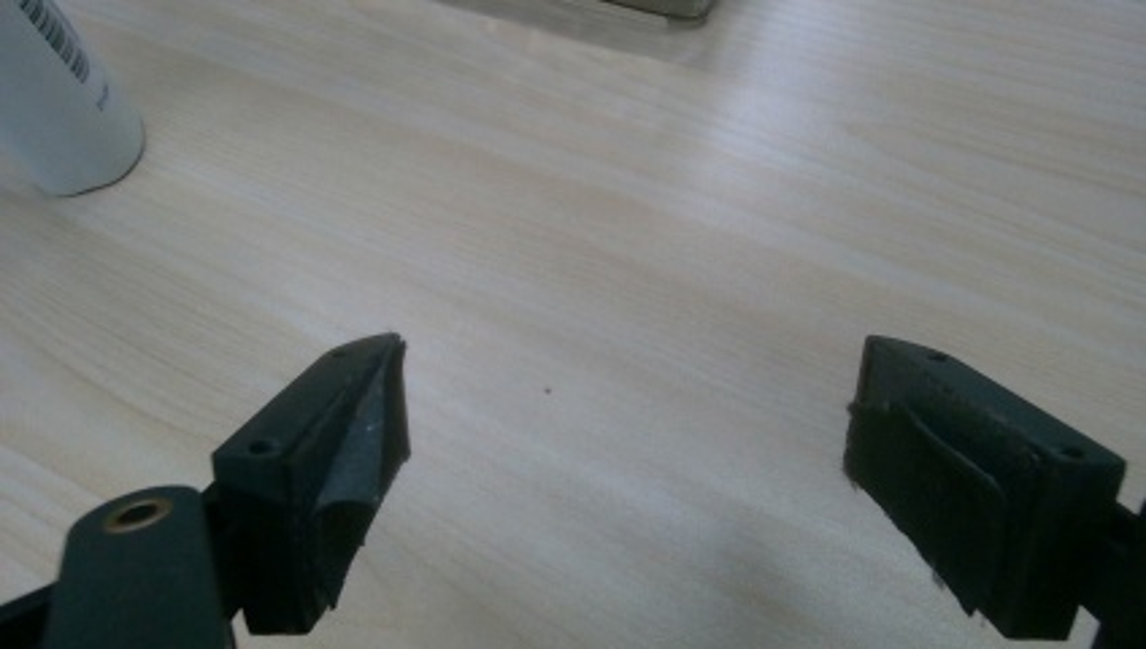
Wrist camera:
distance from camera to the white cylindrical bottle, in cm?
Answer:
17.0
